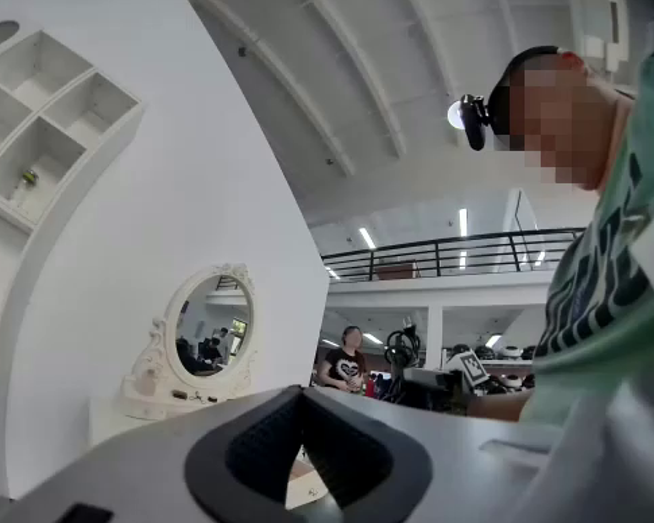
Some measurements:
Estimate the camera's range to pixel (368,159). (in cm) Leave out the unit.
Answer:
528.1
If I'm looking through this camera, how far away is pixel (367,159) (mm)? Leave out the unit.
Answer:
5299
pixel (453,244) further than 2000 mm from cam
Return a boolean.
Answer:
true
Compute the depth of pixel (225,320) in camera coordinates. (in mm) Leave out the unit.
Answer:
1034
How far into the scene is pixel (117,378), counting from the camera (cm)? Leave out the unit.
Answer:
49.1
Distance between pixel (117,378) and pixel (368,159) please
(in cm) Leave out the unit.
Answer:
608.9
